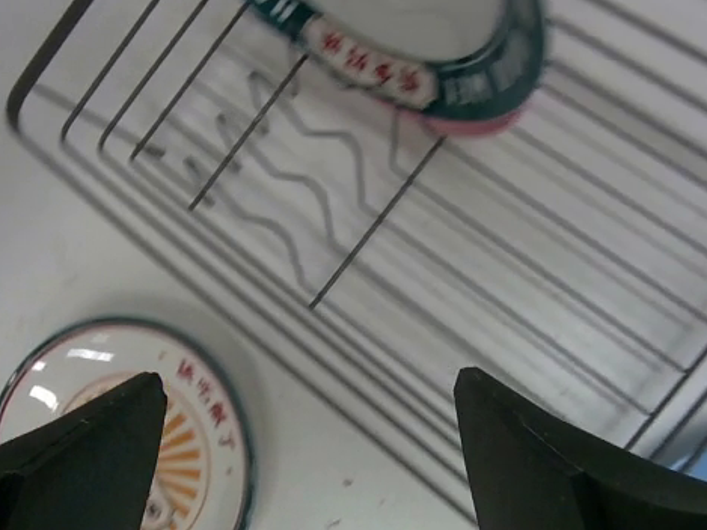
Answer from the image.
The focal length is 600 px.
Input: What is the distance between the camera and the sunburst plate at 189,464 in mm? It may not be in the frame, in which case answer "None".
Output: 380
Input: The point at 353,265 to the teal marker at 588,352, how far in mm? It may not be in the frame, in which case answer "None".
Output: None
